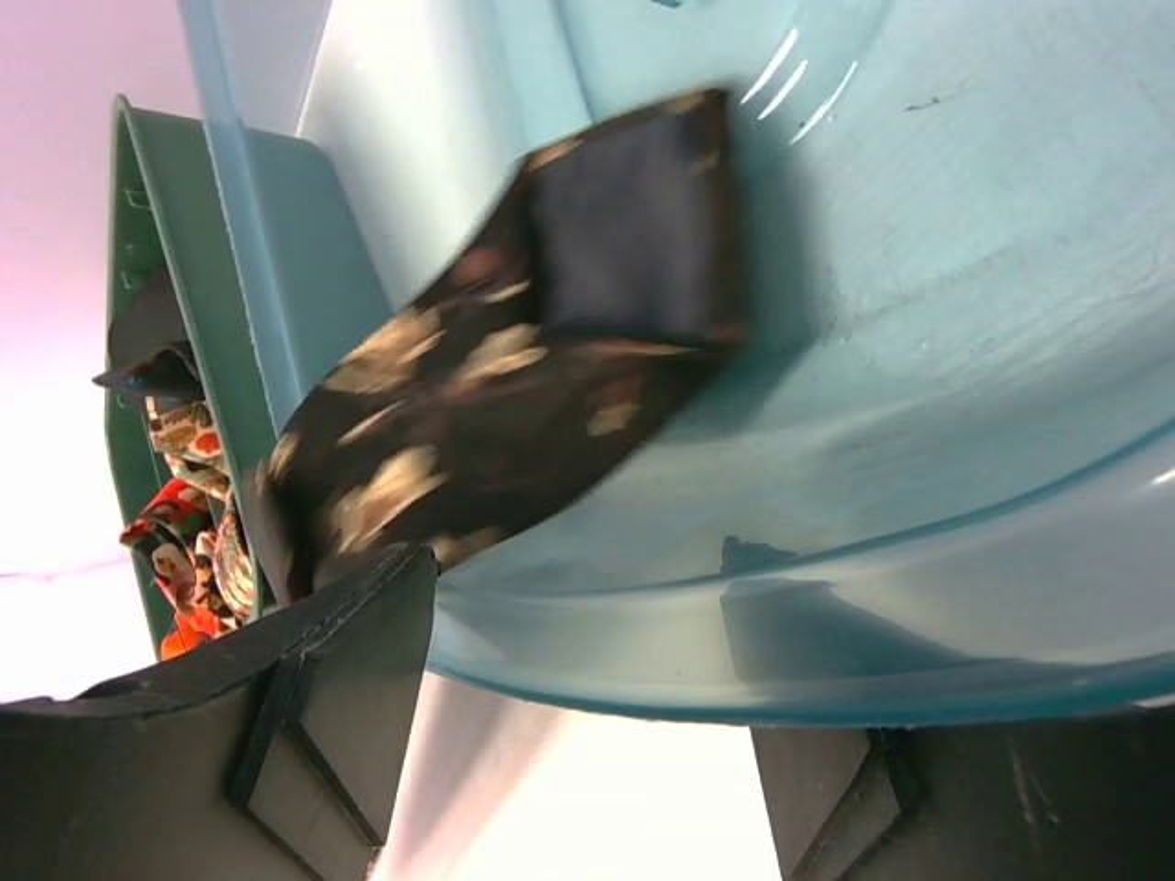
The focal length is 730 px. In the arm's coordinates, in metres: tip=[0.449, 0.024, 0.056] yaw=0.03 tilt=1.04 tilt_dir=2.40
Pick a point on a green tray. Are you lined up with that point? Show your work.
Green tray: pixel (166, 200)
Where the gripper would land, going straight down: (711, 491)
Offset right in the picture ≈ -0.206 m
Offset up in the picture ≈ 0.078 m
Picture right, in the arm's axes = (cos(yaw), sin(yaw)) = (cos(0.03), sin(0.03)) = (1.000, 0.030)
Picture up, in the arm's axes = (-sin(yaw), cos(yaw)) = (-0.030, 1.000)
Move = offset right × picture right + offset up × picture up = -0.206 × (1.000, 0.030) + 0.078 × (-0.030, 1.000) = (-0.208, 0.072) m
Goal = tip + move = (0.449, 0.024) + (-0.208, 0.072) = (0.241, 0.096) m
Length of the move = √((-0.208)² + 0.072²) = 0.220 m
Lined up (within 0.02 m)? 0.220 ≥ 0.02, so no
